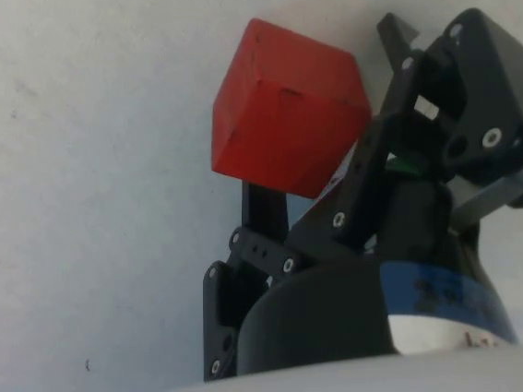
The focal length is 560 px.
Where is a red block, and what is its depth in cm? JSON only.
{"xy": [287, 122], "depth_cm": 21.3}
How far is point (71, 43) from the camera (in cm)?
24.2
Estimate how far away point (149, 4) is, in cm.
23.1
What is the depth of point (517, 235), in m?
0.337
